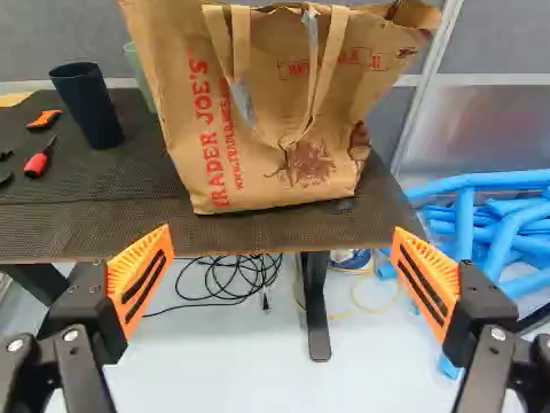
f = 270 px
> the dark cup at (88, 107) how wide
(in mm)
83 mm.
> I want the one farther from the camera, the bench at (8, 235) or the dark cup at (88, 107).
The dark cup.
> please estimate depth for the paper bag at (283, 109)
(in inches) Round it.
16 in.
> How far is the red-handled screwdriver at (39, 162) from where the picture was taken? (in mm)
544 mm.
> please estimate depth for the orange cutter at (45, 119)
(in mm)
680 mm.
